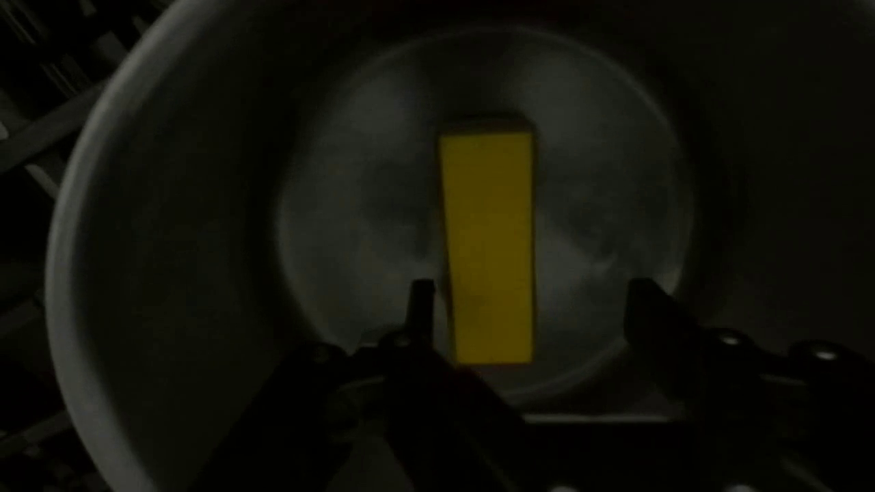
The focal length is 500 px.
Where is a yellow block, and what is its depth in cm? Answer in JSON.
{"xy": [484, 156], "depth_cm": 15.2}
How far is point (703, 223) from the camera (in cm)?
18.2
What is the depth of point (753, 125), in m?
0.137
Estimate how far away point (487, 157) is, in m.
0.152
